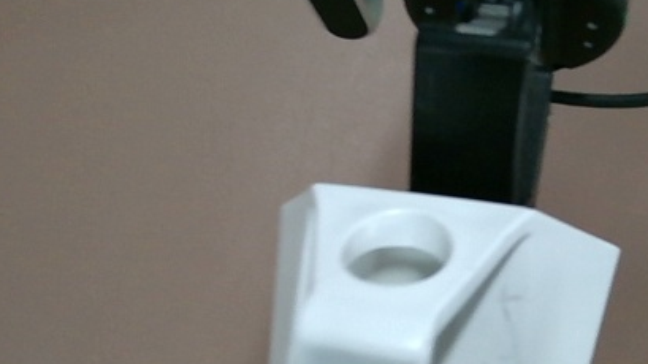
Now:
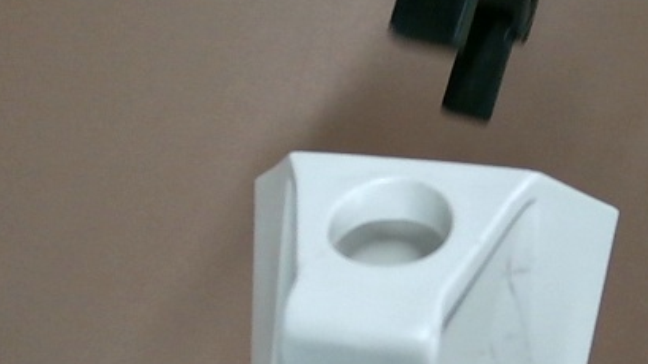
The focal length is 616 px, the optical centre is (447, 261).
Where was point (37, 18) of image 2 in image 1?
[66, 106]
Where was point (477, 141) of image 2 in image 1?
hidden
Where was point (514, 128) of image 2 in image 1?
hidden
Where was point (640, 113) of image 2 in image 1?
[640, 147]
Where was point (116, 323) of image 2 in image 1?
out of view
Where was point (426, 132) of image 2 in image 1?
hidden
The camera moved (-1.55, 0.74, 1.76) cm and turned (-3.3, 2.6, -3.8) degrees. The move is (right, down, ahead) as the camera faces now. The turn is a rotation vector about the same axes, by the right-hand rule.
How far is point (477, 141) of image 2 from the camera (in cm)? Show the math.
Same point in image 1: hidden, so can't triangulate
Depth by eye ≈ 58.1 cm
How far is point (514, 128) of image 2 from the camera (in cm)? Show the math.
Same point in image 1: hidden, so can't triangulate
Depth by eye ≈ 59.2 cm
